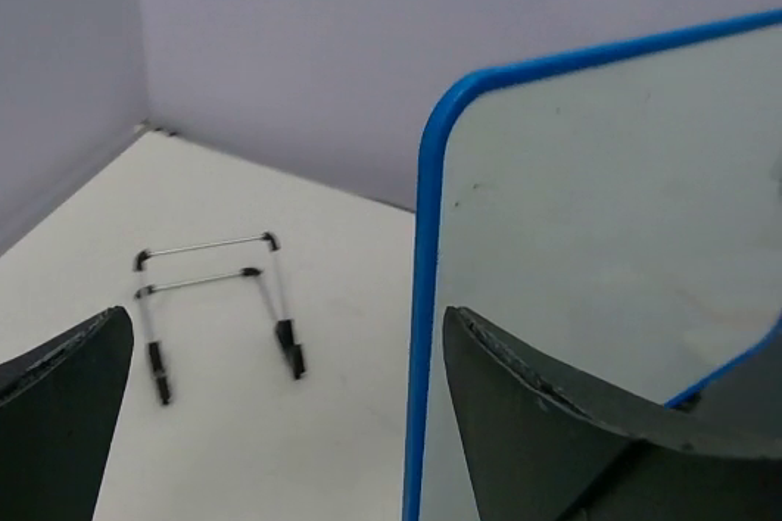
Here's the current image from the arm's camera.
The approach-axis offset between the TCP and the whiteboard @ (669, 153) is ten centimetres.
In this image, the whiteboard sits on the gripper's right.
